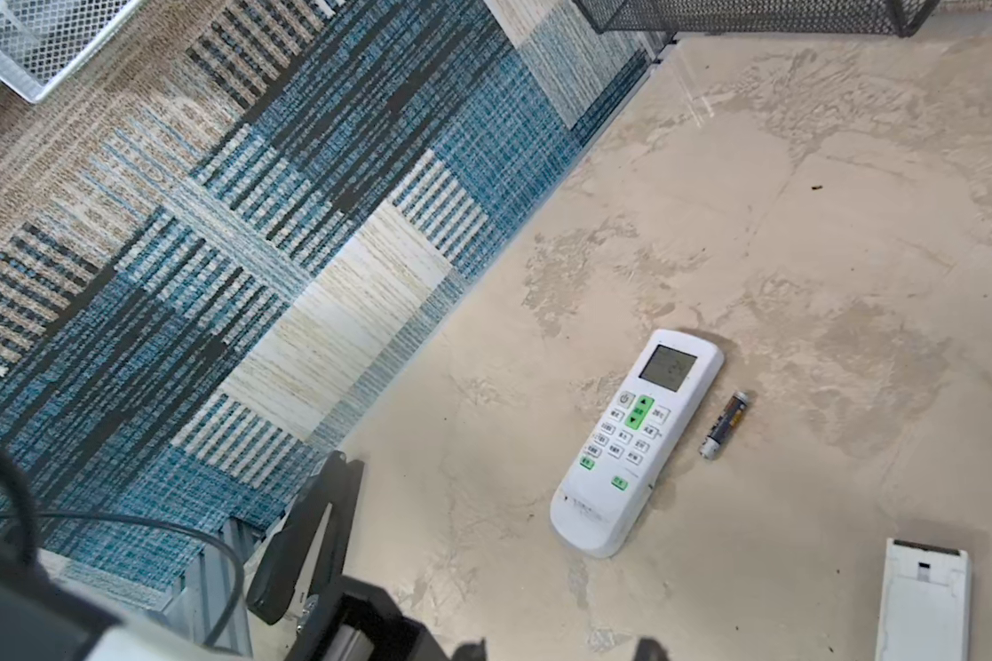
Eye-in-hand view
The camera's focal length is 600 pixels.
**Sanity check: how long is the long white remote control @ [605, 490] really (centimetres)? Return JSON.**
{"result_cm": 15}

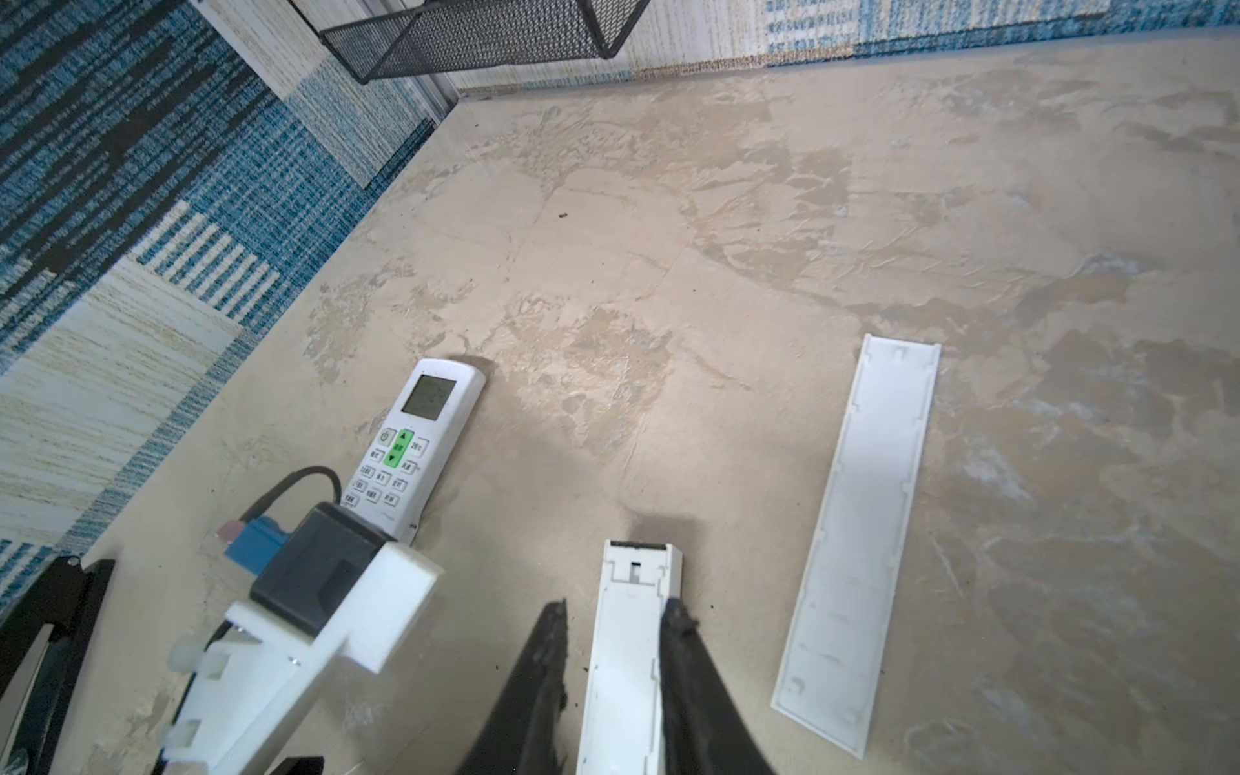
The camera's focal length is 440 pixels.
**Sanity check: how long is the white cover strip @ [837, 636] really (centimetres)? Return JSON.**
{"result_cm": 15}

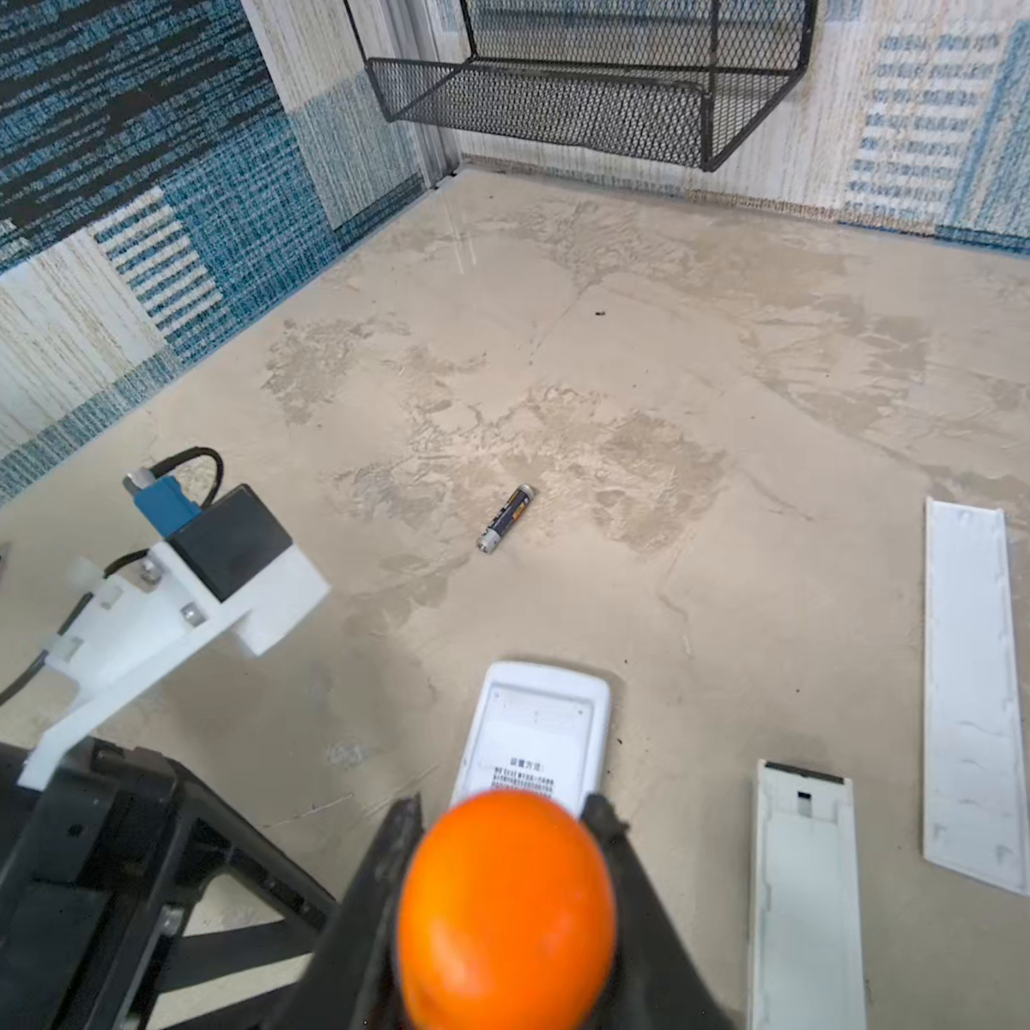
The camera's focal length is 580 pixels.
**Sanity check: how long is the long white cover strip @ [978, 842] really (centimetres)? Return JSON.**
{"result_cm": 15}

